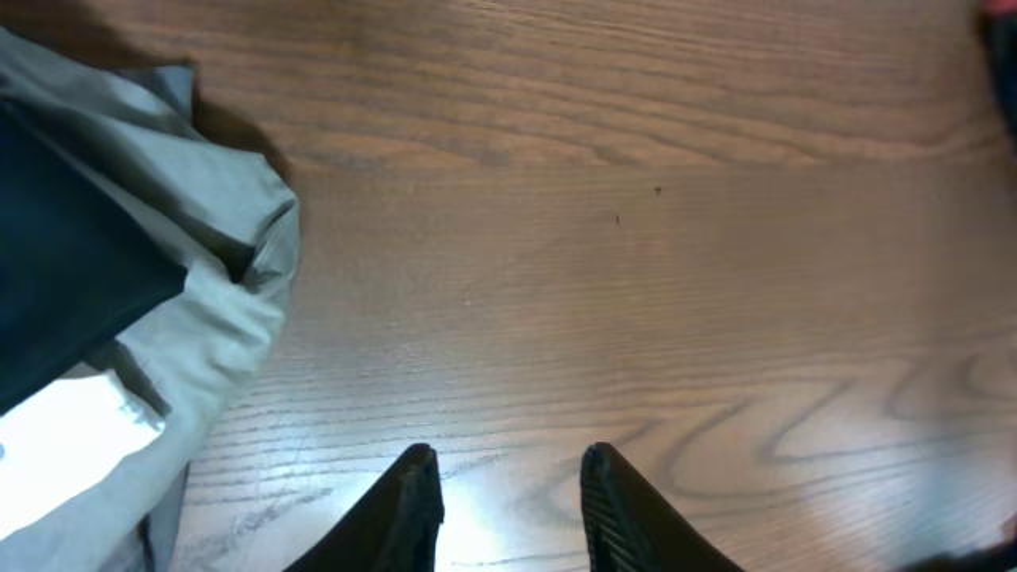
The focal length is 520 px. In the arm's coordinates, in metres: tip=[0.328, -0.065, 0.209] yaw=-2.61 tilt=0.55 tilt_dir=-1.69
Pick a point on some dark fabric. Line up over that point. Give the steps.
Dark fabric: at (89, 275)
Spot straight below the gripper: (379, 332)
Gap right in the picture ≈ -0.106 m
Gap up in the picture ≈ 0.033 m
Picture right, in the arm's axes = (cos(yaw), sin(yaw)) = (cos(-2.61), sin(-2.61)) = (-0.862, -0.507)
Picture up, in the arm's axes = (-sin(yaw), cos(yaw)) = (0.507, -0.862)
Move = gap right × picture right + gap up × picture up = -0.106 × (-0.862, -0.507) + 0.033 × (0.507, -0.862) = (0.108, 0.025) m
Target = tip + move = (0.328, -0.065) + (0.108, 0.025) = (0.436, -0.040) m
Distance to move = √(0.108² + 0.025²) = 0.111 m
Lined up to begin with (within 0.02 m)? 0.111 ≥ 0.02, so no
